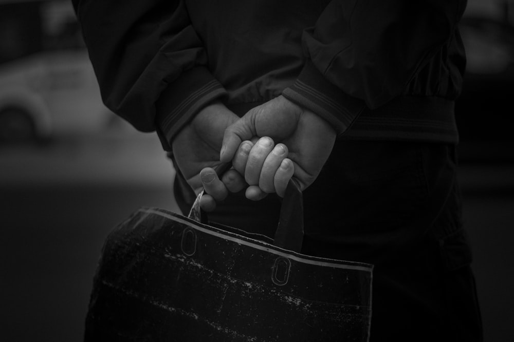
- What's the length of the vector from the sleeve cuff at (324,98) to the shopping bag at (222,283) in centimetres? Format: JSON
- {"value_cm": 21.7}
